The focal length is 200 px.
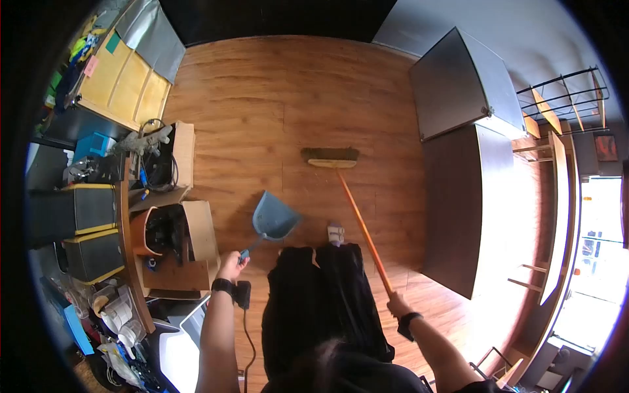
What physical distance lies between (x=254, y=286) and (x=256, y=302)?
0.370 ft

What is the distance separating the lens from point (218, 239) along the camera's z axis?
115.7 cm

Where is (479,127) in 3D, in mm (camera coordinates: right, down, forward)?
(857, -440, 844)

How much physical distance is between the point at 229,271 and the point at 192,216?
0.529 m

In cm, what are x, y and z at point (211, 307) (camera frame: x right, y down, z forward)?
(-25.0, 21.9, 33.4)

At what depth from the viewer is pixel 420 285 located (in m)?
1.386

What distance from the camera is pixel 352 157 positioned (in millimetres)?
1268

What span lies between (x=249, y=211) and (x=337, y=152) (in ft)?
2.176

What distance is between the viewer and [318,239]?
121.5cm

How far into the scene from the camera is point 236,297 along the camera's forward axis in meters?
0.406

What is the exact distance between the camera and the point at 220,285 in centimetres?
39.1

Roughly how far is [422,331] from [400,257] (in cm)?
104.6

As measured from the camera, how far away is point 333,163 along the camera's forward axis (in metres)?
1.214

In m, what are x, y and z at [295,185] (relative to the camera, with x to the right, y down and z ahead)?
(-0.207, -0.121, 1.225)

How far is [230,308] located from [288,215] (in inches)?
34.01

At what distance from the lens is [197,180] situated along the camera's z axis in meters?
1.087

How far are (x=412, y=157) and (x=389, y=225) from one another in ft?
1.637

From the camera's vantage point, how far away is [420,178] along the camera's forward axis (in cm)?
130.6
